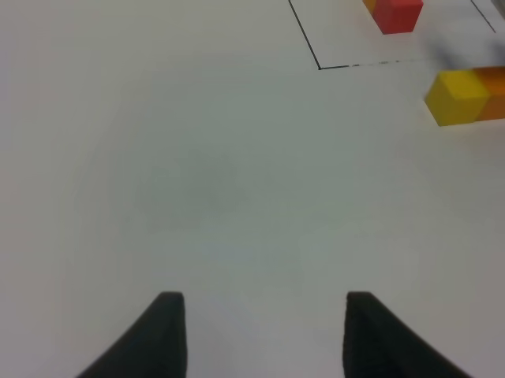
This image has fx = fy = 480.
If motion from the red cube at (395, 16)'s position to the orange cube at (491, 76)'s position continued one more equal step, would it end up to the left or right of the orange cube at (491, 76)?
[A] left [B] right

[B] right

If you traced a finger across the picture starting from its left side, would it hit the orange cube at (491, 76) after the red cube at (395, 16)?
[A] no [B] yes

[B] yes

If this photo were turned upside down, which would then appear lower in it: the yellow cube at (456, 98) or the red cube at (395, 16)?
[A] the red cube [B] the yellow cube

[A] the red cube

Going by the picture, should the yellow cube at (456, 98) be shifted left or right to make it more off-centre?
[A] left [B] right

[B] right

